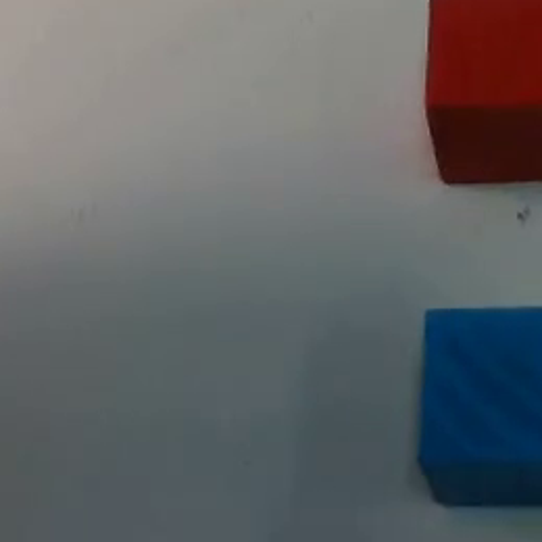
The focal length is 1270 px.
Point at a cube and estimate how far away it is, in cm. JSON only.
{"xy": [505, 372], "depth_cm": 38.0}
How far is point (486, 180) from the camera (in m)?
0.466
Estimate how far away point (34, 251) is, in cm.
49.2
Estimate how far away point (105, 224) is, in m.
0.492
